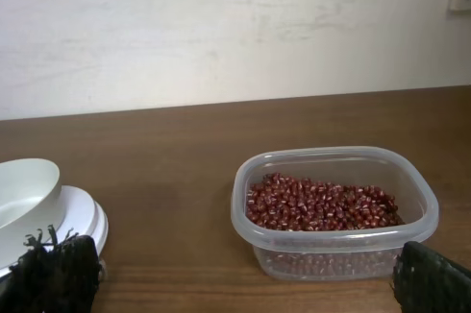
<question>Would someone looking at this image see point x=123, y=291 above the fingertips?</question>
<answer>no</answer>
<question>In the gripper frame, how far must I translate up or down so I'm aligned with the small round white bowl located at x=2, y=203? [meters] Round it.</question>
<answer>down by 0.12 m</answer>
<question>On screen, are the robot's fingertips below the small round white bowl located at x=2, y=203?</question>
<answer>yes</answer>
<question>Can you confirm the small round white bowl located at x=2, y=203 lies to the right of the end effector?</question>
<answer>no</answer>
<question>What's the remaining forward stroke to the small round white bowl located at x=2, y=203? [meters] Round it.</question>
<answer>about 0.20 m</answer>
